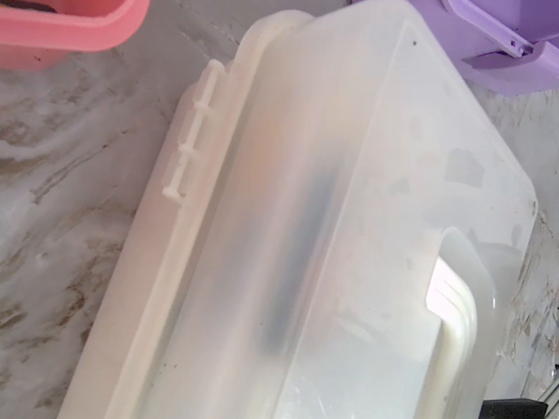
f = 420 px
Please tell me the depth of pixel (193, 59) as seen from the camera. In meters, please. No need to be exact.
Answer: 0.23 m.
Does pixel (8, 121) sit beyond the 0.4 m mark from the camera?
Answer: No.
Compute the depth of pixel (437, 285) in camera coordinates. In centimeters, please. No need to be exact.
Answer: 15 cm.
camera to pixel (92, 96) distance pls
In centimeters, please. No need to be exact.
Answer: 19 cm.
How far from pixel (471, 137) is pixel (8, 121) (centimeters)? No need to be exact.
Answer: 18 cm.
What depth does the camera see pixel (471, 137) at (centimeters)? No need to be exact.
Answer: 16 cm.
